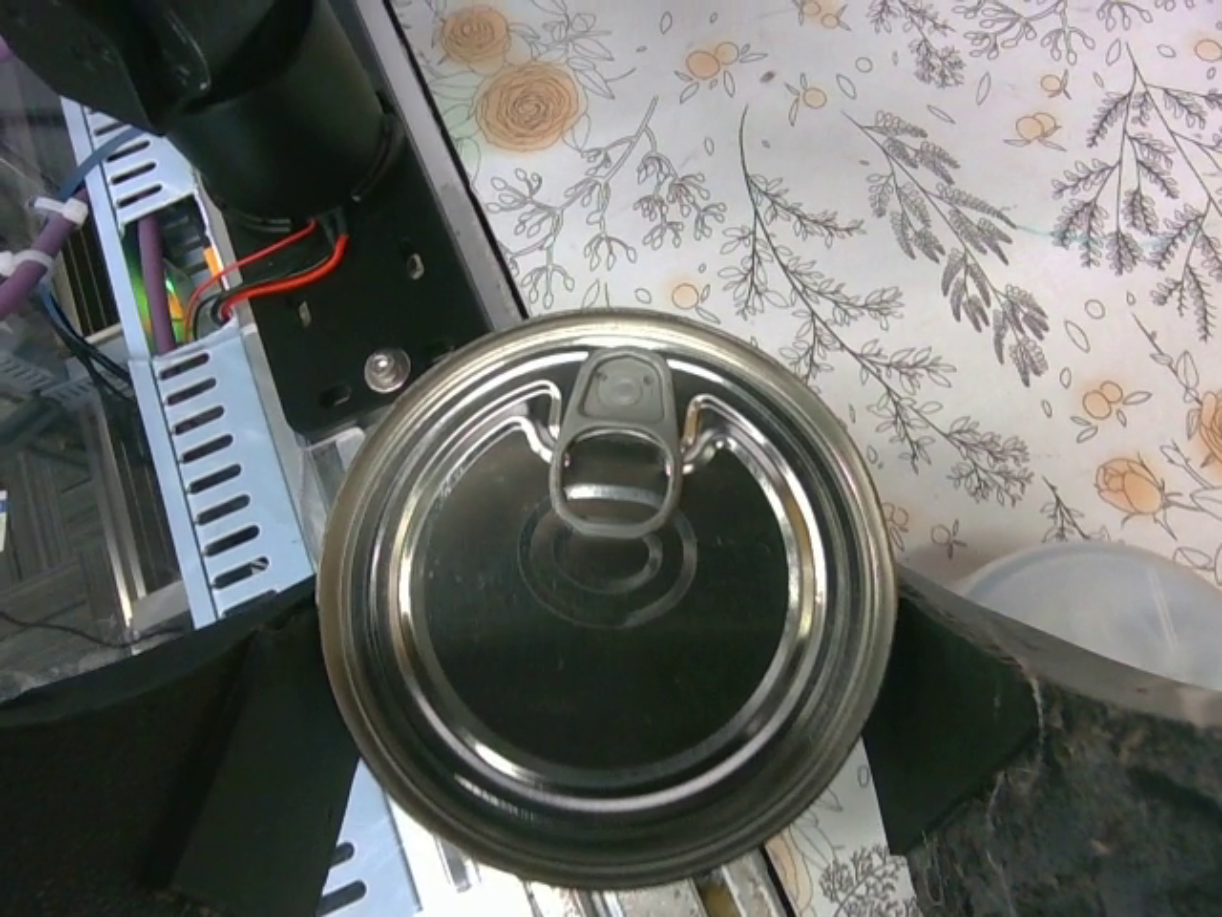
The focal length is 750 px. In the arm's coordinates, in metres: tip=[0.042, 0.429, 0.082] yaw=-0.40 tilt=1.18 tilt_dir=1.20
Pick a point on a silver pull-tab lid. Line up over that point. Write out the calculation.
Silver pull-tab lid: at (621, 400)
Where the gripper would land: (614, 560)
Gap right in the image: about 0.005 m
Gap up in the image: about 0.018 m
Image right, in the arm's axes = (cos(yaw), sin(yaw)) = (cos(-0.40), sin(-0.40)) = (0.921, -0.389)
Image up, in the arm's axes = (-sin(yaw), cos(yaw)) = (0.389, 0.921)
Move = gap right * image right + gap up * image up = 0.005 * (0.921, -0.389) + 0.018 * (0.389, 0.921) = (0.012, 0.015) m
Goal = tip + move = (0.042, 0.429) + (0.012, 0.015) = (0.054, 0.444) m
Length of the move = sqrt(0.012^2 + 0.015^2) = 0.019 m
Lined up before the move (within 0.02 m)? 0.019 < 0.02, so yes
